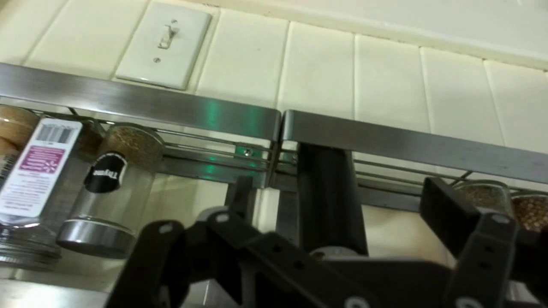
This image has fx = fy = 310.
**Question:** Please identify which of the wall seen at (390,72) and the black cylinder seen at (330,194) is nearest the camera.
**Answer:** black cylinder

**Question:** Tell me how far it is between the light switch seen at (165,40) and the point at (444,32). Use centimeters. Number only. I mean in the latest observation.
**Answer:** 32.5

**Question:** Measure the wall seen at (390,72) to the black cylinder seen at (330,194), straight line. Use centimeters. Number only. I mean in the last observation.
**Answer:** 23.4

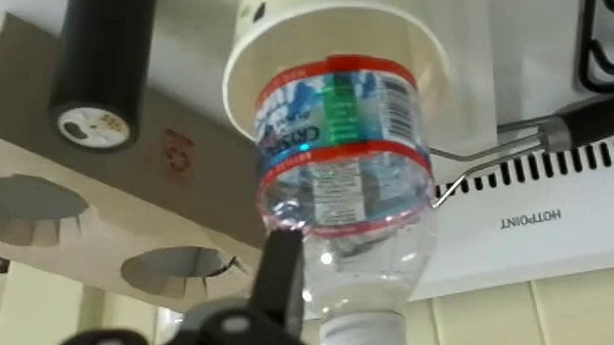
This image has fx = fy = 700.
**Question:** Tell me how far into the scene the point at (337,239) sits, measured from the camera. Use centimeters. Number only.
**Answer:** 23.0

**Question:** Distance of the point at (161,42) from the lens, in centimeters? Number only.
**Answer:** 39.6

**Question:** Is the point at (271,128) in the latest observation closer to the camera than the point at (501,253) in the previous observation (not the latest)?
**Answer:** No.

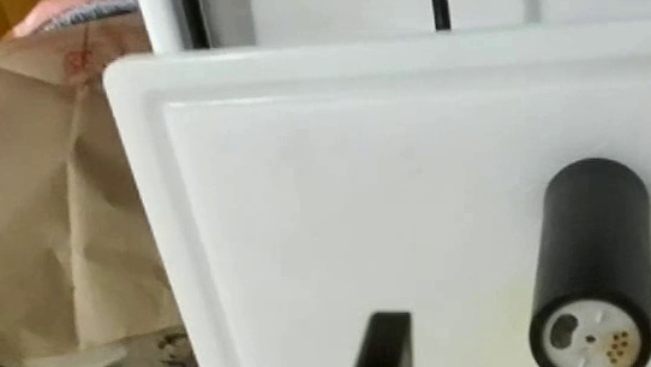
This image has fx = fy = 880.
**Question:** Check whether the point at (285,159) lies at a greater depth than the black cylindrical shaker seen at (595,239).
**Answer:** Yes.

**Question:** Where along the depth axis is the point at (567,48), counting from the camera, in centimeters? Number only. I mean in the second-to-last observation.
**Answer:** 47.5

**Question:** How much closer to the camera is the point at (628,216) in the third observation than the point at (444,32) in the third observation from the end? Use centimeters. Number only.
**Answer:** 9.1

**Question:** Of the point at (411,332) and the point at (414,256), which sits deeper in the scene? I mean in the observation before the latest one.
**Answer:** point at (411,332)

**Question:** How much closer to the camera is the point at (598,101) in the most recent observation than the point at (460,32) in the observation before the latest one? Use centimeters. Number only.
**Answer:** 8.8

